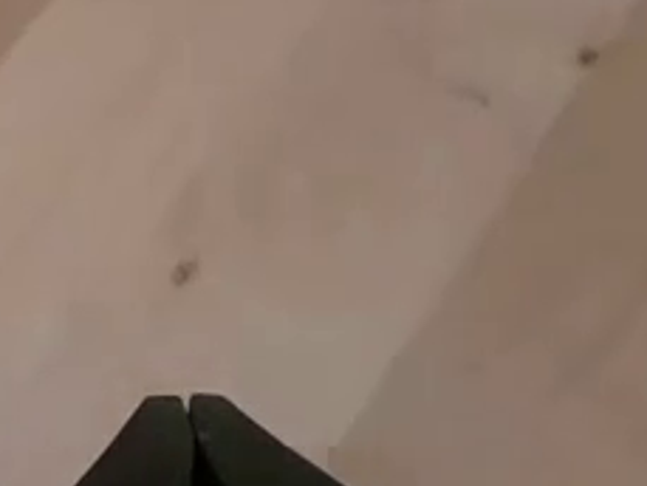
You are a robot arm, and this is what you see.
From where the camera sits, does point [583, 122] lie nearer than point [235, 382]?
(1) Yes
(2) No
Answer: 2
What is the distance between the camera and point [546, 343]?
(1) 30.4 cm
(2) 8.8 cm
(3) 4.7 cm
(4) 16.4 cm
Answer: 4
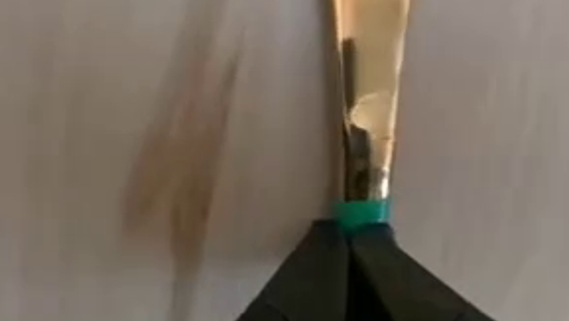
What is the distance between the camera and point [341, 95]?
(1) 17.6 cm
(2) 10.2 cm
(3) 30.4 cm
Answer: 2
